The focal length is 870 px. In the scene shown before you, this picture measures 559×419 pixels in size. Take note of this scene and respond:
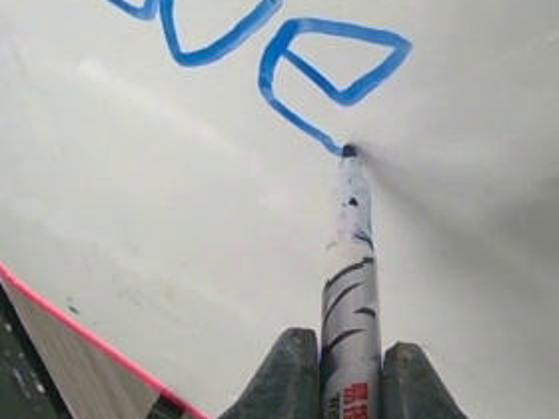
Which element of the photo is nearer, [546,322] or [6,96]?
[546,322]

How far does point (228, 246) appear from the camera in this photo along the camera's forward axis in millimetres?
255

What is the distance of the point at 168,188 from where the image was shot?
9.98 inches

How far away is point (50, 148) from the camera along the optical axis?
0.923 feet

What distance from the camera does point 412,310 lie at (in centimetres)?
22.0

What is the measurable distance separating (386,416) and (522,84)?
0.219 ft

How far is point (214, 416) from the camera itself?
377 millimetres

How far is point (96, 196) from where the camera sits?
28.6cm

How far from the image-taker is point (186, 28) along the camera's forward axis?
7.61 inches

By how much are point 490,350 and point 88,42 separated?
0.126 m

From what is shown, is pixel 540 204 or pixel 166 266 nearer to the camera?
pixel 540 204

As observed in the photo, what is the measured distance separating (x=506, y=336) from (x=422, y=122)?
65mm

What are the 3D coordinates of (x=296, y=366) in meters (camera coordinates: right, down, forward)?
(0.003, 0.023, 0.124)

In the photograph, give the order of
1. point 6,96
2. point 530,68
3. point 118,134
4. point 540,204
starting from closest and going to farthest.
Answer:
point 530,68, point 540,204, point 118,134, point 6,96

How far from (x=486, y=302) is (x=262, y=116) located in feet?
0.221

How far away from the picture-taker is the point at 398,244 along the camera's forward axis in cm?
20.2

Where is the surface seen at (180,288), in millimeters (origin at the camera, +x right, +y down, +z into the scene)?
(-33, 27, 300)

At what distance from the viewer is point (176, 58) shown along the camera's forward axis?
204 mm

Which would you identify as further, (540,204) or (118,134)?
(118,134)

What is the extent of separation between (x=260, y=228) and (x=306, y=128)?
52mm

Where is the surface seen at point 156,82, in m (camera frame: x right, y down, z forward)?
(-0.029, -0.030, 0.216)

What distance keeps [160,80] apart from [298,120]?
41 mm

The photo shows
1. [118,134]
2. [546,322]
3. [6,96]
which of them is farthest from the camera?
[6,96]
